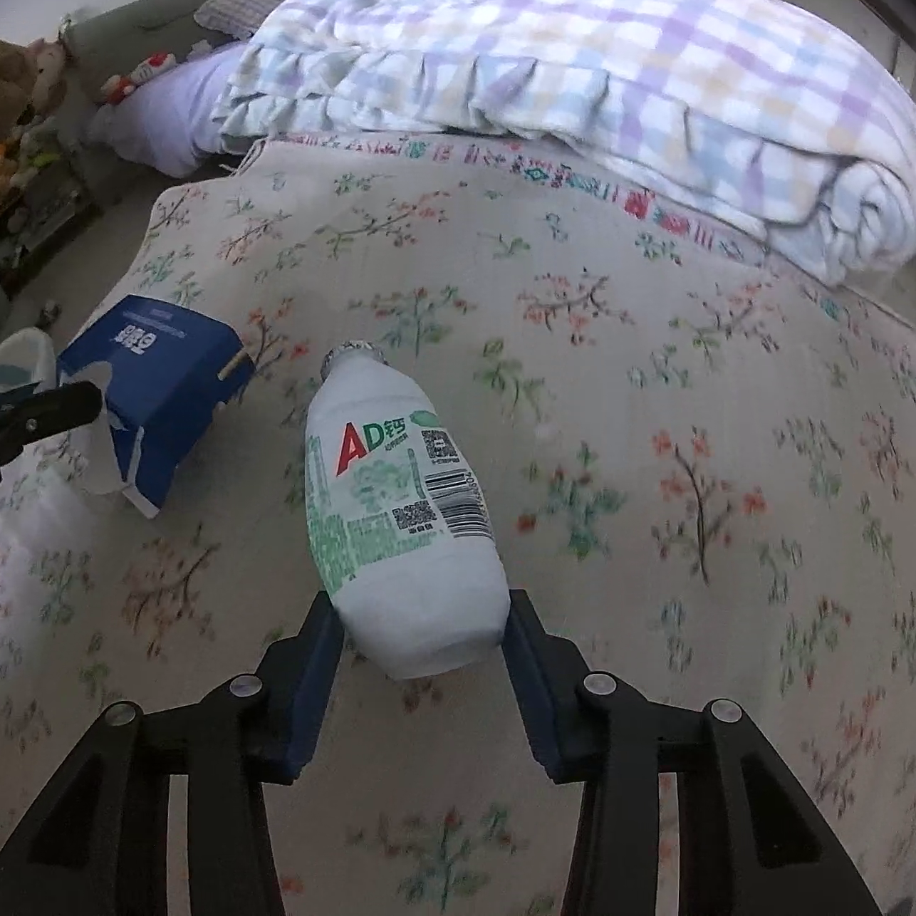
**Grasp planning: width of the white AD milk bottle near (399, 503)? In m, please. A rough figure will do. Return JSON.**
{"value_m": 0.05}

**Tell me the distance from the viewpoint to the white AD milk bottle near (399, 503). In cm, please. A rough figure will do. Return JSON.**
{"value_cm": 11}

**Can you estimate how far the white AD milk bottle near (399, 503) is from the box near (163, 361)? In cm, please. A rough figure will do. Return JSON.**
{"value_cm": 10}

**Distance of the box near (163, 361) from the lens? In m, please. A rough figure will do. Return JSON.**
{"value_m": 0.13}

